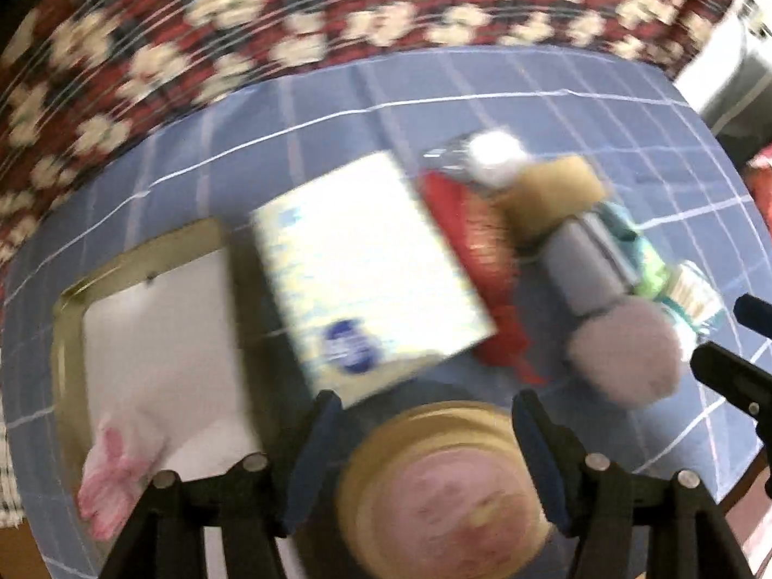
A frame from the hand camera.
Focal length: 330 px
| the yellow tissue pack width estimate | 95 mm |
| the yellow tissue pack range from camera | 162 mm |
